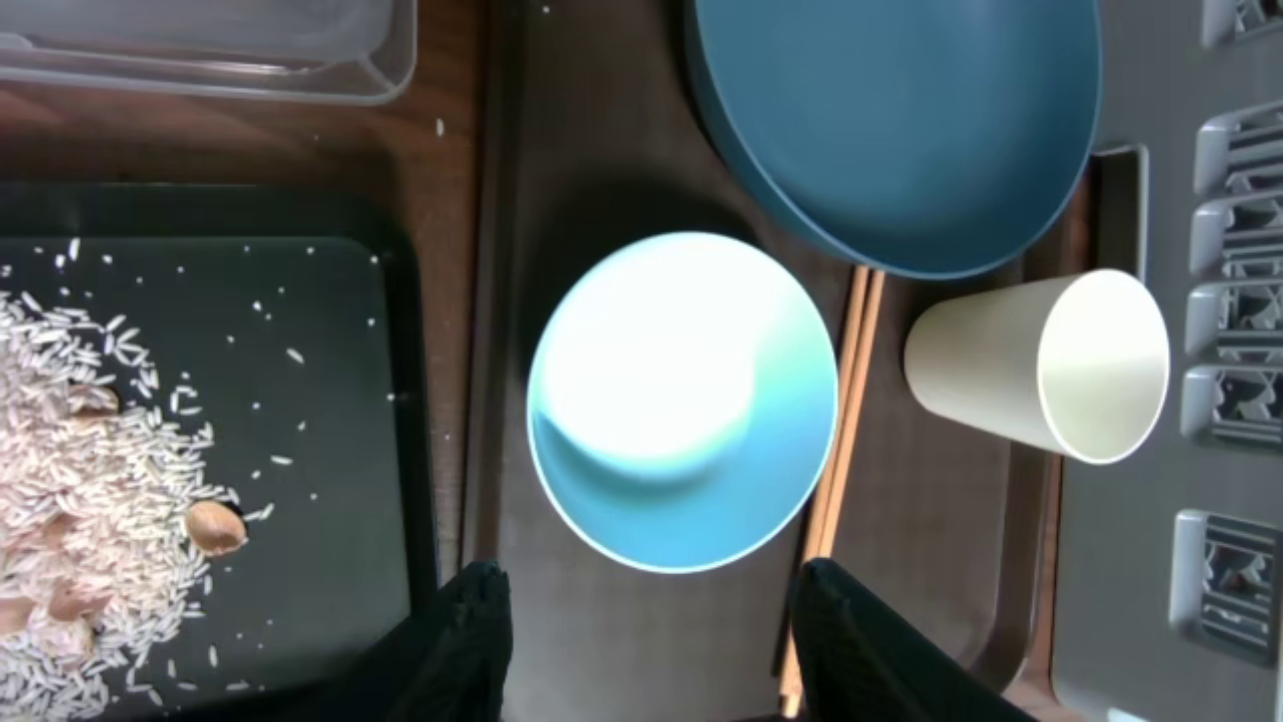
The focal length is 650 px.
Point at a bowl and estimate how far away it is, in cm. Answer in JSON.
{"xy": [684, 394], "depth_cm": 27.4}
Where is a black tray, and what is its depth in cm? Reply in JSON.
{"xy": [331, 574], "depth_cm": 23.1}
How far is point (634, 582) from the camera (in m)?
0.27
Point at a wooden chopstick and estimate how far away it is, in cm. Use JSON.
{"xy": [867, 289], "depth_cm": 31.0}
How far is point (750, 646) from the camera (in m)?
0.30
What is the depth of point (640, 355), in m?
0.27
